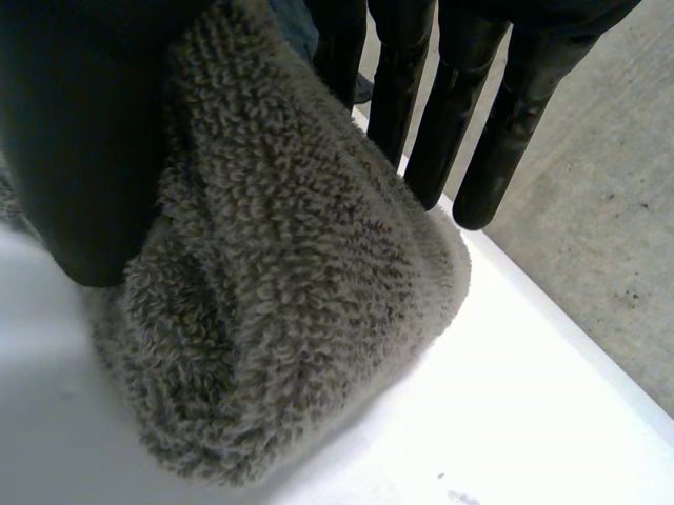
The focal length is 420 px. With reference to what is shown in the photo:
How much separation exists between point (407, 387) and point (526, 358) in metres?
0.16

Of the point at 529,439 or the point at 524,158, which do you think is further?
the point at 524,158

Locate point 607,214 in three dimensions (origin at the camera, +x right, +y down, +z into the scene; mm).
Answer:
(370, -47, 556)

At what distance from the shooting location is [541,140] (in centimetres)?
61.0

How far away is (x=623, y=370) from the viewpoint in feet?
1.75

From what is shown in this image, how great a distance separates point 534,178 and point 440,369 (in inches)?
20.06

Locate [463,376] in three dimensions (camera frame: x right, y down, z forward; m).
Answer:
(0.066, 0.065, 0.210)

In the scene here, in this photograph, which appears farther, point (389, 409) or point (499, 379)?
point (499, 379)

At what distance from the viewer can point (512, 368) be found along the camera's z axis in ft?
0.85

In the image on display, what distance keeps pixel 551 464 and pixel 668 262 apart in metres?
0.45

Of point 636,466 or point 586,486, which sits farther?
point 636,466

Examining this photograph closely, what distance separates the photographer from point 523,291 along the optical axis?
479 mm

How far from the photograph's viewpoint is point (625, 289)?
53.9cm

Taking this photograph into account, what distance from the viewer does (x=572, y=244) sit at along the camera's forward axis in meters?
0.58

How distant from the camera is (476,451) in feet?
0.55

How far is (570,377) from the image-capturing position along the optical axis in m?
0.33

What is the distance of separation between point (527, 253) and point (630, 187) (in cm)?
15.3

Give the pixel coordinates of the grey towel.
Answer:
[285, 305]
